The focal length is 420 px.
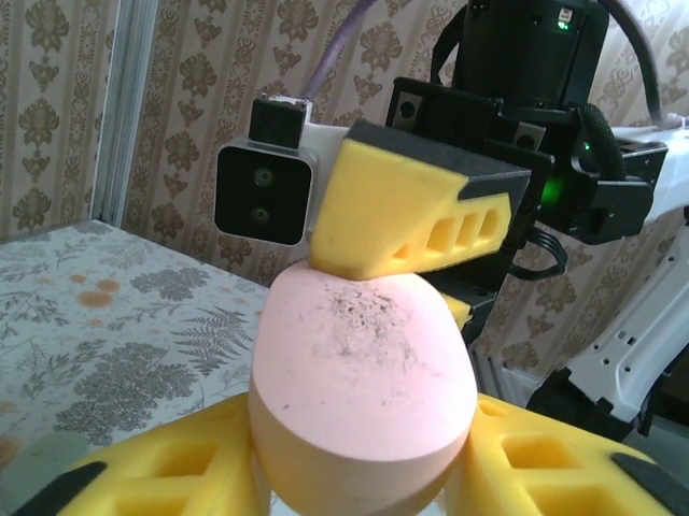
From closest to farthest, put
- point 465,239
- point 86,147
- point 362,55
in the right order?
point 465,239, point 362,55, point 86,147

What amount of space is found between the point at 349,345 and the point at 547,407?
42.7 cm

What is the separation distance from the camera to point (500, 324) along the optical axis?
2.455 ft

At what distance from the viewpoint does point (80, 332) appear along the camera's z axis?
471 millimetres

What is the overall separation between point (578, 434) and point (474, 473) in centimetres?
1.9

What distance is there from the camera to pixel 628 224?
23.7 centimetres

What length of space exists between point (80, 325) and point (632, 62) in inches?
32.00

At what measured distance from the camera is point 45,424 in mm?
355

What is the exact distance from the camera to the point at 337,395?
0.207ft

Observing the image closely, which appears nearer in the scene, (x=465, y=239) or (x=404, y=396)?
(x=404, y=396)

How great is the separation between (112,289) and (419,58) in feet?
1.852

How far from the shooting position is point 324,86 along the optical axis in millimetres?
684

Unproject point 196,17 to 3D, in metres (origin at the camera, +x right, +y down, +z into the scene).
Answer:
(-0.251, -0.399, 0.686)

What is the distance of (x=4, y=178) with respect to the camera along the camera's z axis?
58.7cm

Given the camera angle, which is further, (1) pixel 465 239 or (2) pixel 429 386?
(1) pixel 465 239

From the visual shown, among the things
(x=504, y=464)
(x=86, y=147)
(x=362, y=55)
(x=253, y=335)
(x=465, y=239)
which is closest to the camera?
(x=504, y=464)

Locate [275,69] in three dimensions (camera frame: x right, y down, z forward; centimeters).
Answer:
(-12.1, -31.3, 68.8)

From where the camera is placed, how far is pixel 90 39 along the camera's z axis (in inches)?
25.25

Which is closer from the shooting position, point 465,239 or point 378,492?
point 378,492

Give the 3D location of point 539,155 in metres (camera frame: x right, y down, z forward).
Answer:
(0.064, -0.034, 0.139)

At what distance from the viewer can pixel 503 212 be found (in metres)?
0.116

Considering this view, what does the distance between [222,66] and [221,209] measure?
61.8cm

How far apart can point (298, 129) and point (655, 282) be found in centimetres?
38.7
